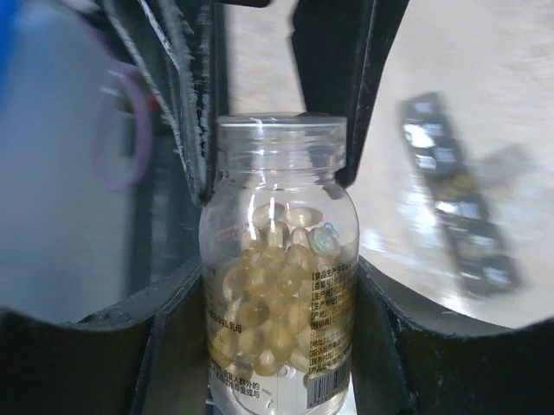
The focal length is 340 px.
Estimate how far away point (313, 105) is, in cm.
11.5
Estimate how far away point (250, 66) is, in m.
0.454
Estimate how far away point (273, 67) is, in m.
0.441
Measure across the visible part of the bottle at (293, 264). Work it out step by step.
Physical size ≈ 4.6 cm
Edge pixels: (202, 264), (356, 264)
Size in the image = 356 − 202 = 154 px
